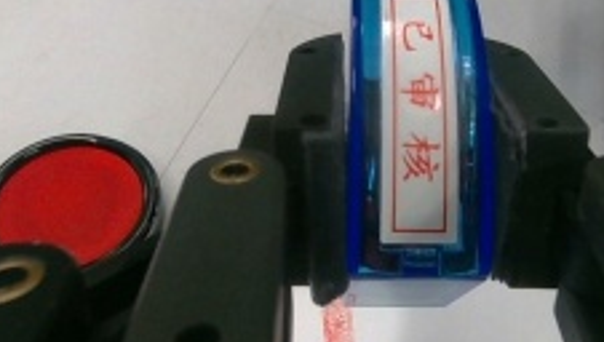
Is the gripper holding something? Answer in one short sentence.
Yes, the gripper is holding an object.
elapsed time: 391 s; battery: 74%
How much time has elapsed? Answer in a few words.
391 seconds
Which is the more faraway one, the spot at (509, 337) or the spot at (121, 110)?
The spot at (121, 110)
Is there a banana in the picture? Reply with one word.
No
What's the depth of the spot at (92, 60) in this frame (centimetres)?
~29.9 centimetres
I need to know which of the blue stamp at (418, 142) and the spot at (124, 239) is farther from the camera.
The spot at (124, 239)
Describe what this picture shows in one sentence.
A black gripper holds a blue stamp with red Chinese characters on its label above a white surface, with a round red ink pad in a black case to the left.
Can you see whether the spot at (265, 158) or the spot at (134, 153) is farther from the camera?
The spot at (134, 153)
